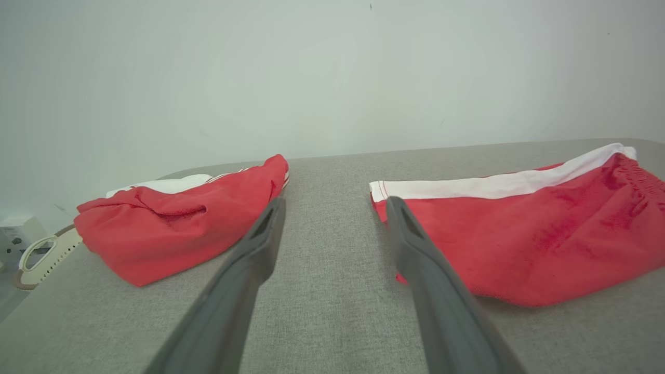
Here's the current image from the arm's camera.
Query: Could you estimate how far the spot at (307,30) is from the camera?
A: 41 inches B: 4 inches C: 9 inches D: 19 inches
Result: D
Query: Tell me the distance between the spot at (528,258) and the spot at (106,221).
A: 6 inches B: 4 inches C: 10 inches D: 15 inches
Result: D
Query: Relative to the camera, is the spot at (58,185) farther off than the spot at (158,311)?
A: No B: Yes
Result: B
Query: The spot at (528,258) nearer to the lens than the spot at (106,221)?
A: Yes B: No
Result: A
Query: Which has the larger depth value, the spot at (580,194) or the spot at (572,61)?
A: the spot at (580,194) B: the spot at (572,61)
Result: B
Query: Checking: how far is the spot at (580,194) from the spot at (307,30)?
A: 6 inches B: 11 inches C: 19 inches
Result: C
